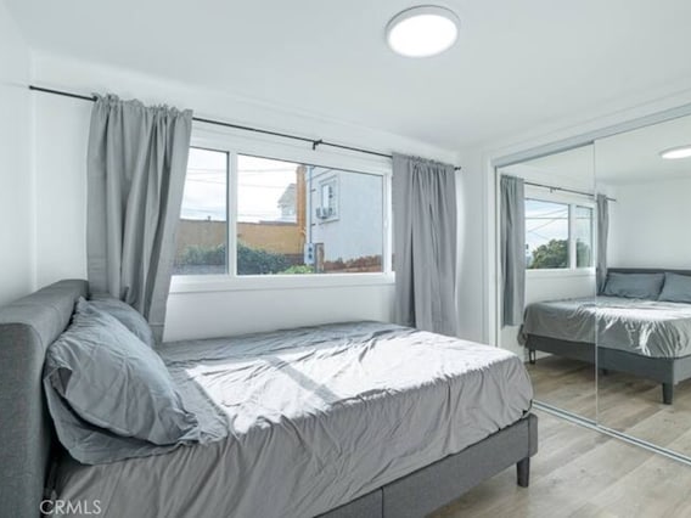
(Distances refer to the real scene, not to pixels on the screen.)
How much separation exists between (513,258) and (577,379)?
1.21 meters

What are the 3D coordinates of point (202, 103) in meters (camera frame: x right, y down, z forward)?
(-0.97, -1.06, 2.58)

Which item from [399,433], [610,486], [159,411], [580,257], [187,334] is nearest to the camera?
[159,411]

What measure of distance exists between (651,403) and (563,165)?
1.95m

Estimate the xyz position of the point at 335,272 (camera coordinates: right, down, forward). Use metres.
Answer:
(-0.08, 0.12, 3.22)

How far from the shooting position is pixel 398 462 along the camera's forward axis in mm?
1478

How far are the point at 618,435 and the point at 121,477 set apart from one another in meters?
2.95

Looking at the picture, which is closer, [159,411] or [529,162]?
[159,411]

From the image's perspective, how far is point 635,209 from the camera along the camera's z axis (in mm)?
2617

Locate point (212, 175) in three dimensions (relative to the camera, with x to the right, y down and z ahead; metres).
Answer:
(-0.95, -0.60, 2.72)

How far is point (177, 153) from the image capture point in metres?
2.38

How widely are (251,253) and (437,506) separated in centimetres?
202

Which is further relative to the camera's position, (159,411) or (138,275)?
(138,275)

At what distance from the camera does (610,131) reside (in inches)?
103

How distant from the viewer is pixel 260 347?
89.0 inches

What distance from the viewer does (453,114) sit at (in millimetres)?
2881

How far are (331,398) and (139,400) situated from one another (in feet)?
2.20

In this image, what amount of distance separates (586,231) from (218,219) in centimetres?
286

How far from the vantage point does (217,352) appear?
2.13 meters

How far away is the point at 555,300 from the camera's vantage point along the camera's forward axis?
3231 mm

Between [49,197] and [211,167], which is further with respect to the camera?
[211,167]

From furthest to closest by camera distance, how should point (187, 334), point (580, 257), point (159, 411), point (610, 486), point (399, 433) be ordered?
1. point (580, 257)
2. point (187, 334)
3. point (610, 486)
4. point (399, 433)
5. point (159, 411)

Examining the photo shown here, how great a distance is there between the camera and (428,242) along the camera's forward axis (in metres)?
3.39
